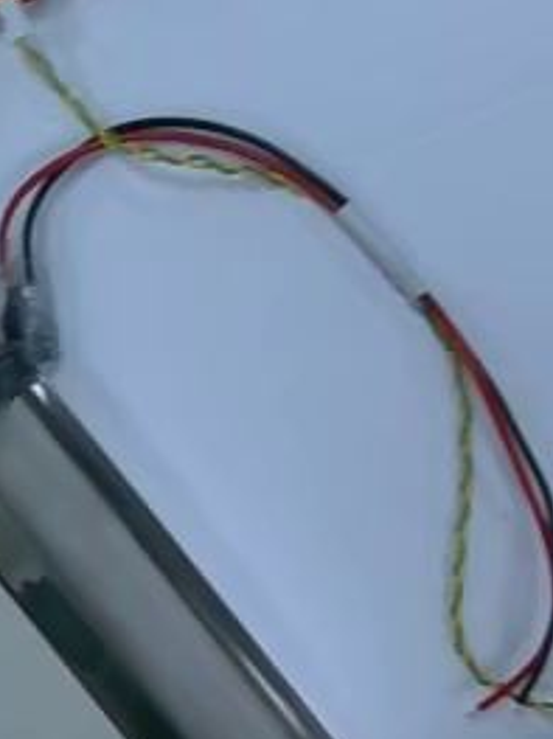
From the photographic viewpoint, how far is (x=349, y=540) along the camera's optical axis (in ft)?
0.774

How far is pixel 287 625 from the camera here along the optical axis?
239 millimetres

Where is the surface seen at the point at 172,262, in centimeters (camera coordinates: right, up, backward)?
(-2.1, 2.1, -23.8)

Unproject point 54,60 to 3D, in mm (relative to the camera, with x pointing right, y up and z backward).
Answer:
(-45, 62, -238)

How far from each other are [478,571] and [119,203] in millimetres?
108

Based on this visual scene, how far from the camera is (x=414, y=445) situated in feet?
0.763

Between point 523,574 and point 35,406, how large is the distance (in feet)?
0.363

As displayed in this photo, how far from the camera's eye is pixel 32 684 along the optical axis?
0.252m

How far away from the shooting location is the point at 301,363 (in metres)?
0.235

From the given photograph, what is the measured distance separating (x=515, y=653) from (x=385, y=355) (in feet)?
0.228

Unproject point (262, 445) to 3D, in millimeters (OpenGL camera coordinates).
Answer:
(-3, -17, -237)

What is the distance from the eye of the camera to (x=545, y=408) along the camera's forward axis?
0.228 meters

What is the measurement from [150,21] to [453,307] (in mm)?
84

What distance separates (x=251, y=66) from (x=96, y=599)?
4.39 inches

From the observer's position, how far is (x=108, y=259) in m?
0.239

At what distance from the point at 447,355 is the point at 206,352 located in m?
0.051

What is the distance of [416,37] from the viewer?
8.95 inches

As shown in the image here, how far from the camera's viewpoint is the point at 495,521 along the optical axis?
0.231 m
